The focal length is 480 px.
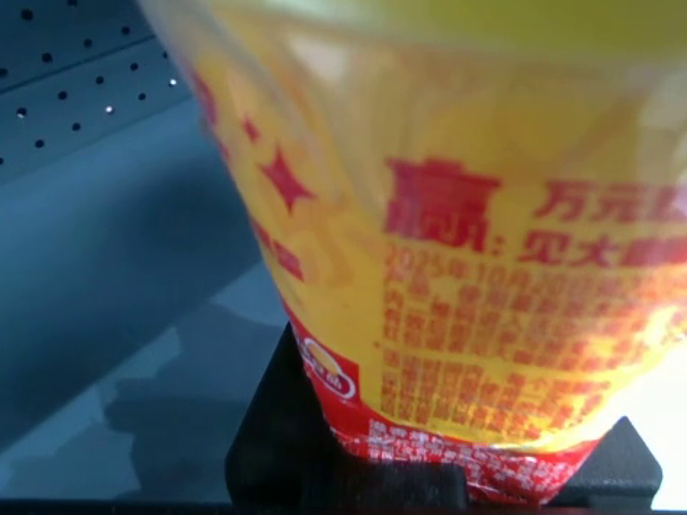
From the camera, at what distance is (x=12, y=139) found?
306mm

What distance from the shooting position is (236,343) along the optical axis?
1.153 feet

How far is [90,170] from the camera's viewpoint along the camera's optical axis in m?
0.345

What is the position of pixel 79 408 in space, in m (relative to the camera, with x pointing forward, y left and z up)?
(0.307, 0.164, -0.094)

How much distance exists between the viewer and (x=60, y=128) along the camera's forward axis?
324 mm

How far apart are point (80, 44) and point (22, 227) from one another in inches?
4.75

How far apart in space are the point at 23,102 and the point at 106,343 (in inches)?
6.08

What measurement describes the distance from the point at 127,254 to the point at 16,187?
7.7 cm

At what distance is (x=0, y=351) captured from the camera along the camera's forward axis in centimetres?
29.9

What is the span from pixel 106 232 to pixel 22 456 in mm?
144

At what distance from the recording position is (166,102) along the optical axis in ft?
1.223

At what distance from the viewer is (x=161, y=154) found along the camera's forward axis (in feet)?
1.202

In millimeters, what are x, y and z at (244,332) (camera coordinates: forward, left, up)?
(356, 71, -55)

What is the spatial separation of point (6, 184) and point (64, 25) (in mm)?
108

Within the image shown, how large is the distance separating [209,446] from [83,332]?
0.110 meters

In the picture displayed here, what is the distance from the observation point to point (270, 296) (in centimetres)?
37.0

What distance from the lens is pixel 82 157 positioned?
0.344m

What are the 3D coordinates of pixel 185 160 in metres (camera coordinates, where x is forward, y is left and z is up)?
(0.373, 0.119, 0.074)
